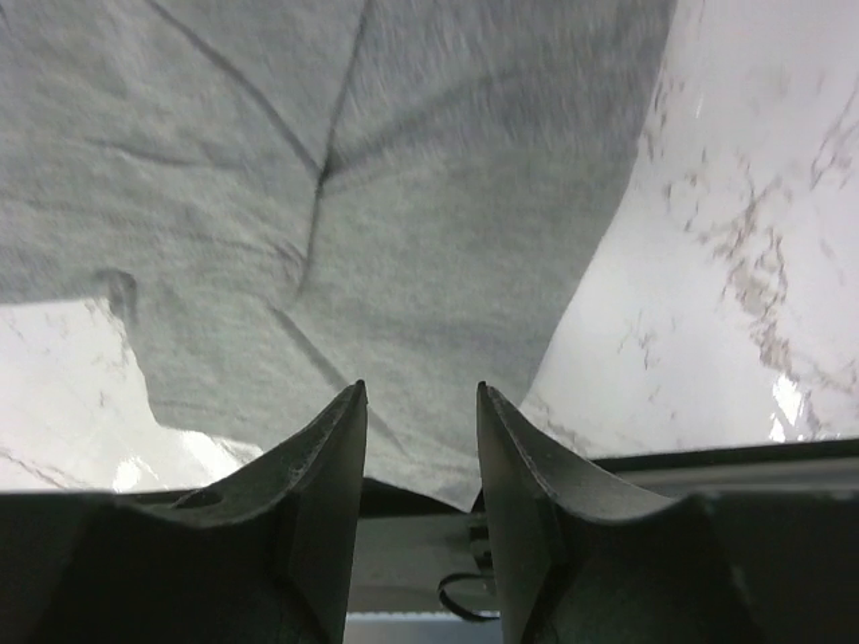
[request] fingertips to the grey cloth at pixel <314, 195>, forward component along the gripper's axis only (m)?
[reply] Estimated 0.072 m.
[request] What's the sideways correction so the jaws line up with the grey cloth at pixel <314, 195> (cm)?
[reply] 3.6 cm left or so.
